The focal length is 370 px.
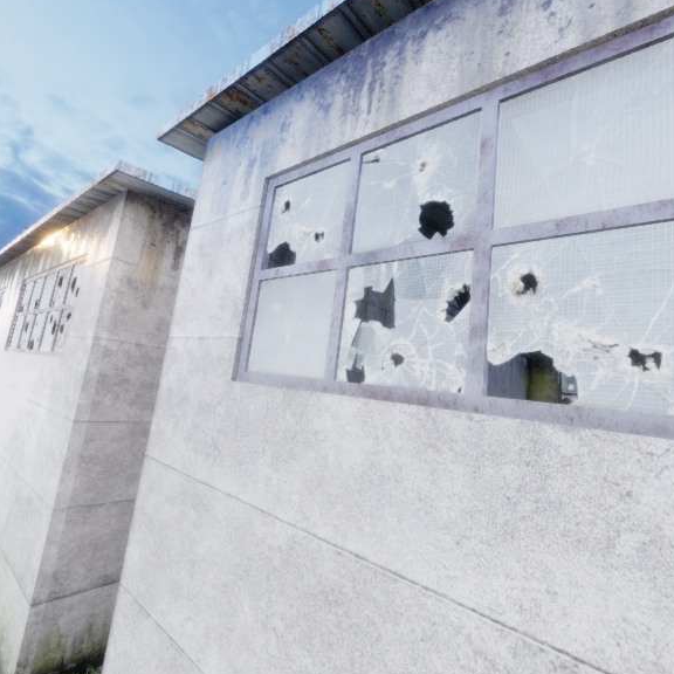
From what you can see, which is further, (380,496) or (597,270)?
(597,270)

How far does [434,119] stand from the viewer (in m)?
2.68

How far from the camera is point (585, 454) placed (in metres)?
1.74

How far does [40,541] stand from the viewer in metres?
5.85

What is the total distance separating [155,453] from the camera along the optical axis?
4.17 m

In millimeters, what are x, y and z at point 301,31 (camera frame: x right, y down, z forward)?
(-313, -2670, 3172)

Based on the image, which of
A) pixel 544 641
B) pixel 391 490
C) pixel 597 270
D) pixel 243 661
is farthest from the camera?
pixel 597 270

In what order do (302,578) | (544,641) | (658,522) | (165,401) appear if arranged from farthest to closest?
(165,401) > (302,578) > (544,641) > (658,522)

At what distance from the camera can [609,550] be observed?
1.63 metres

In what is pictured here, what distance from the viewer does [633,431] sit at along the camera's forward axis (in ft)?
5.56

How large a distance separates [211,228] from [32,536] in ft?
19.5

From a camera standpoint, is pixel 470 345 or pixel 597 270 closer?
pixel 470 345

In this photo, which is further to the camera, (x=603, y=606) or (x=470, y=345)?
(x=470, y=345)

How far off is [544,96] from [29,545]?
948cm

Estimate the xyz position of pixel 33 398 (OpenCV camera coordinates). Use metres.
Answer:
(-6.25, 1.25, 7.68)

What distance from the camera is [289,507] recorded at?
2.80 metres

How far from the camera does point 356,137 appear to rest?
3079mm

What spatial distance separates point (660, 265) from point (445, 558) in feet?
33.5

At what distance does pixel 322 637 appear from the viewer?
7.97 ft

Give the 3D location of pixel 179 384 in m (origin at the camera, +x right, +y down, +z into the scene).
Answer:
(-1.73, 0.51, 4.12)

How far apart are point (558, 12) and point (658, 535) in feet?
9.20

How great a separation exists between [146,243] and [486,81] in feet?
20.6

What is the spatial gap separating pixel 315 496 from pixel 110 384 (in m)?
5.25
